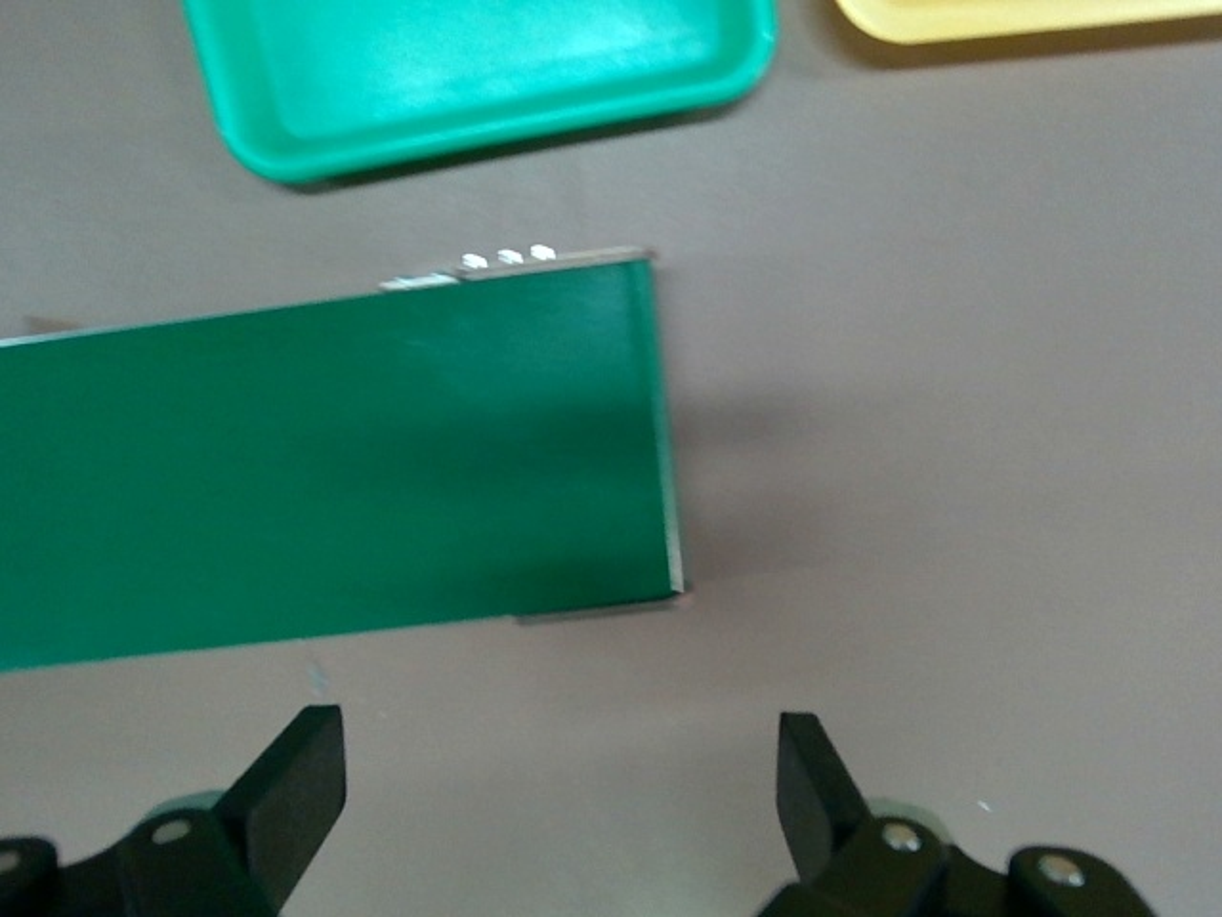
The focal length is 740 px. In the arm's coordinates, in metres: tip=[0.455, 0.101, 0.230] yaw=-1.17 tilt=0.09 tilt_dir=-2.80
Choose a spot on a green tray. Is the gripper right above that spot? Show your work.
Green tray: at (325, 86)
Where the gripper would land: (589, 517)
Error right in the picture ~ -0.124 m
Error up in the picture ~ 0.195 m
Picture right, in the arm's axes = (cos(yaw), sin(yaw)) = (cos(-1.17), sin(-1.17)) = (0.390, -0.921)
Picture up, in the arm's axes = (-sin(yaw), cos(yaw)) = (0.921, 0.390)
Move = error right * picture right + error up * picture up = -0.124 * (0.390, -0.921) + 0.195 * (0.921, 0.390) = (0.131, 0.190) m
Goal = tip + move = (0.455, 0.101) + (0.131, 0.190) = (0.586, 0.291) m
Distance to move = sqrt(0.131**2 + 0.190**2) = 0.231 m
Lined up (within 0.02 m)? 0.231 >= 0.02, so no
